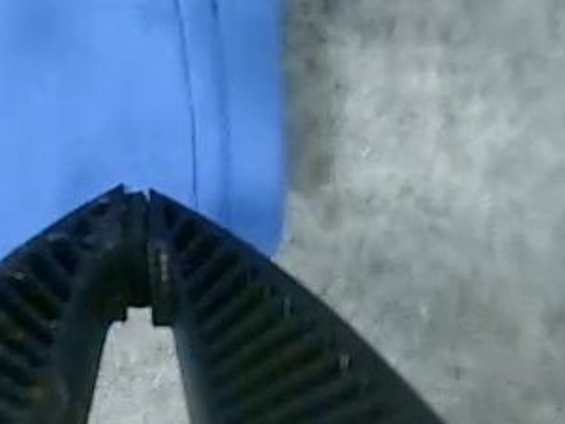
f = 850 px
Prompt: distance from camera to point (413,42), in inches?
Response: 6.2 inches

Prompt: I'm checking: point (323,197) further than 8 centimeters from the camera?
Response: yes

